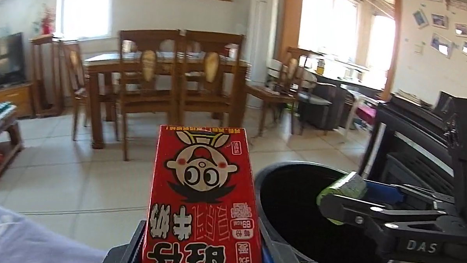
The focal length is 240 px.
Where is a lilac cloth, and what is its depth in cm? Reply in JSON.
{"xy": [3, 247], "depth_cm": 19.3}
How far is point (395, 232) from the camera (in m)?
0.09
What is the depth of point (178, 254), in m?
0.09
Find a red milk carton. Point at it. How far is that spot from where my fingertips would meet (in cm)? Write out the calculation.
Where the fingertips would meet: at (200, 229), depth ≈ 13.1 cm
Red milk carton: at (202, 246), depth ≈ 9.3 cm
Forward = object depth - fingertip depth = 9.3 - 13.1 = -3.8 cm
Right of the fingertips ≈ 0.1 cm
Down from the fingertips ≈ -0.3 cm
Total distance = √(forward² + right² + down²) = √((-3.8)² + 0.1² + (-0.3)²) = 3.8 cm
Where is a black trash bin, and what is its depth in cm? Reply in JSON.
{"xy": [287, 187], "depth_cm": 44.3}
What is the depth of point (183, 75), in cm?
165.3
